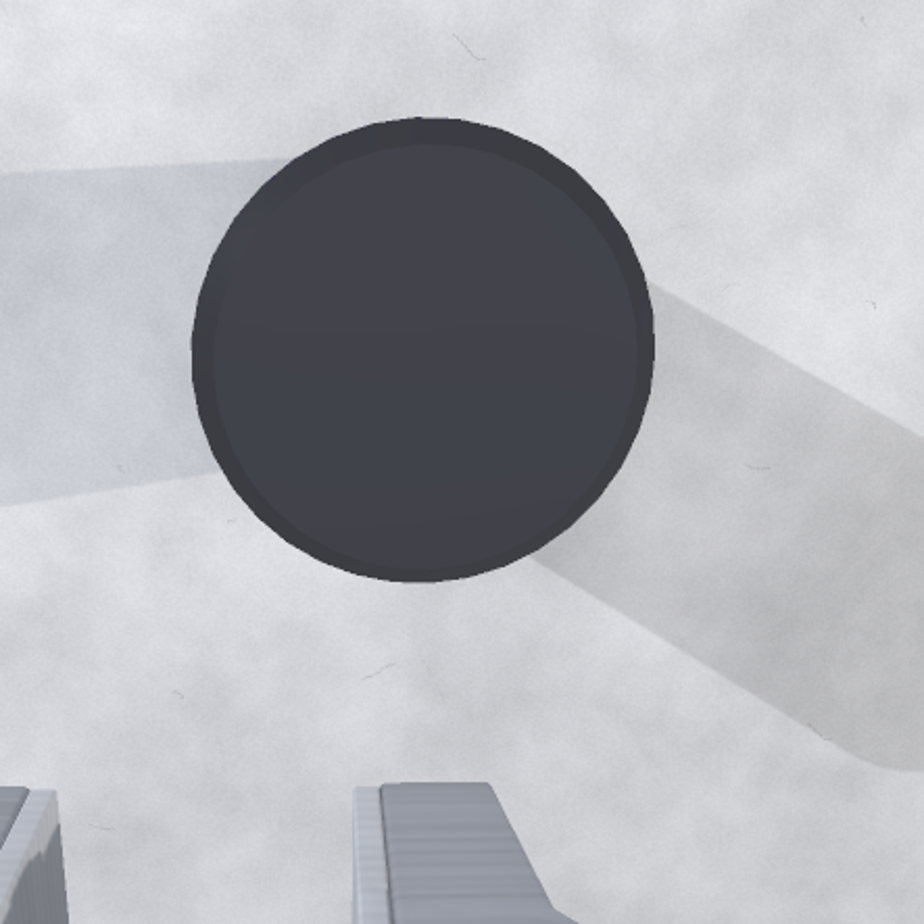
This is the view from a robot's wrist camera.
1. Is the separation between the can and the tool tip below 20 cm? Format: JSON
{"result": true}
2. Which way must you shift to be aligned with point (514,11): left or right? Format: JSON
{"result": "right"}
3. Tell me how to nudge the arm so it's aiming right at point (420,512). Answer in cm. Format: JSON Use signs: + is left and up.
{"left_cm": -2.5, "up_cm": 0.5}
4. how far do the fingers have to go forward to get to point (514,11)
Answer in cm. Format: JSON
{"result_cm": 19.4}
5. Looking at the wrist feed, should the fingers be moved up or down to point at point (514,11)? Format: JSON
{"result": "up"}
